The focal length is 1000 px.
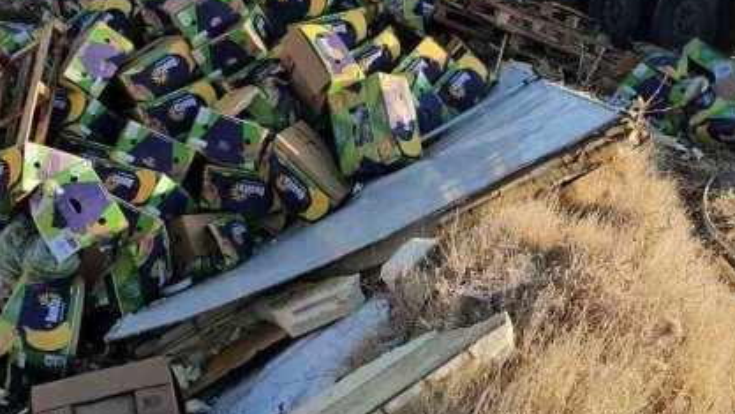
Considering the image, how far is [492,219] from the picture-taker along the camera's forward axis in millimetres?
4423

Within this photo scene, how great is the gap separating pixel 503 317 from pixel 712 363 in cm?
69

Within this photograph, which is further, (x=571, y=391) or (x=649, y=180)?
(x=649, y=180)

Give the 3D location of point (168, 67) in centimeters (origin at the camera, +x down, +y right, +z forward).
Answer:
(-81, -115, 572)

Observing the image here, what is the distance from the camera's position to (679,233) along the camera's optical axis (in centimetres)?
466

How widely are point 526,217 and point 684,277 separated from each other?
2.30 feet

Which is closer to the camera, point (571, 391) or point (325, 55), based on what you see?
point (571, 391)

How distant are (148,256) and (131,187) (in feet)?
1.24

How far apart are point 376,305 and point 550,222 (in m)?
0.84

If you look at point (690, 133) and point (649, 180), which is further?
point (690, 133)

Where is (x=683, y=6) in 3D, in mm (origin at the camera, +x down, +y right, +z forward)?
(-1830, 2857, 9049)

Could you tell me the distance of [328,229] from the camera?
4882 mm

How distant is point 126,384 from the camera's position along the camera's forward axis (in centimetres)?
372

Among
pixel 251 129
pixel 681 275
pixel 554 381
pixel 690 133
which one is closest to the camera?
pixel 554 381

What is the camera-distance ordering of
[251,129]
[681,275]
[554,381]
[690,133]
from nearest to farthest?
[554,381] → [681,275] → [251,129] → [690,133]

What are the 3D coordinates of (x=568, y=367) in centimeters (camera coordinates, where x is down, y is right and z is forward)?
(47, 59, 303)

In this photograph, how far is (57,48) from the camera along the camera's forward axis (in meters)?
5.78

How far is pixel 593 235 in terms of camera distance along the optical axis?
4254 mm

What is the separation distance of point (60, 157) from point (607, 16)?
6984 millimetres

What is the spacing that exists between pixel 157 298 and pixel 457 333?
80.4 inches

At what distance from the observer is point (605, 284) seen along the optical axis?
3.74 m

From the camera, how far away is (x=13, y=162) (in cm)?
483

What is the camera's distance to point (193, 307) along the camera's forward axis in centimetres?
466
